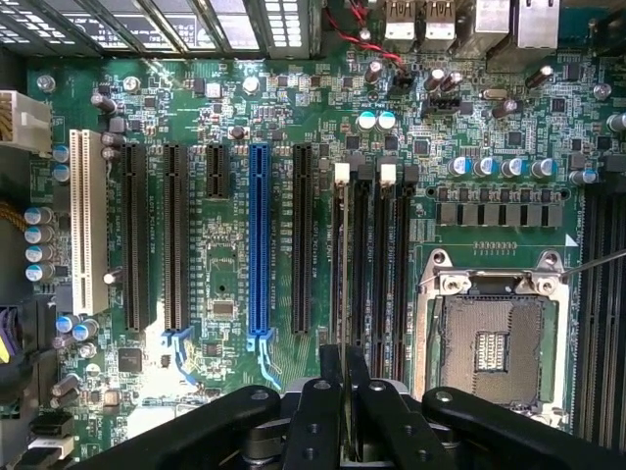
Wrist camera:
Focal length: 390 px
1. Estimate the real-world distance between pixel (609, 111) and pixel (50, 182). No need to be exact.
278 mm
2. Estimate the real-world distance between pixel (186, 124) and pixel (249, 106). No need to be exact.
32 mm
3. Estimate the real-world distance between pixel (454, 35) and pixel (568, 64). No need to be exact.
64 mm
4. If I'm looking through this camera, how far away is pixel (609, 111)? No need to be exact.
188 mm
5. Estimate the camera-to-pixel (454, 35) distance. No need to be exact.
171 mm
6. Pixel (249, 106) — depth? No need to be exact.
188 mm
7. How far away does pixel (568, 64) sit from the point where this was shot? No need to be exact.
186 mm
